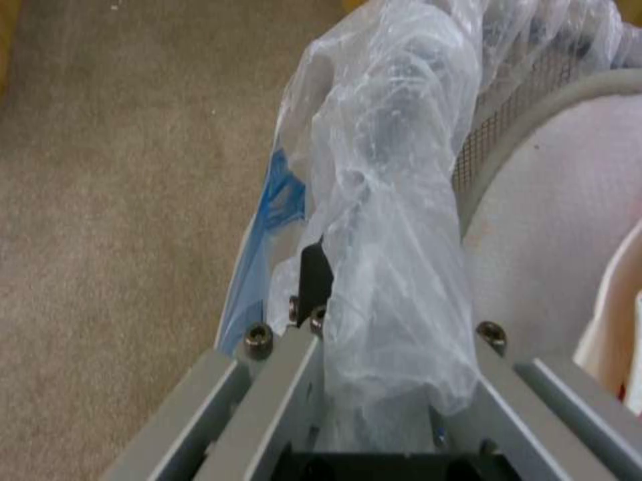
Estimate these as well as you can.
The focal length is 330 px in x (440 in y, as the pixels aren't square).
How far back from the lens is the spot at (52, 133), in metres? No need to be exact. approximately 0.51m
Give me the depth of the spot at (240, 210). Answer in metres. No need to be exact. approximately 0.49m
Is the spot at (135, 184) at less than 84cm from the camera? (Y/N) Y
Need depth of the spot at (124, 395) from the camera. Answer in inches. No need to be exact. approximately 15in
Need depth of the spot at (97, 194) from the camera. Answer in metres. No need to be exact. approximately 0.47m
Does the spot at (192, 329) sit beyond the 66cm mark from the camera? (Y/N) N
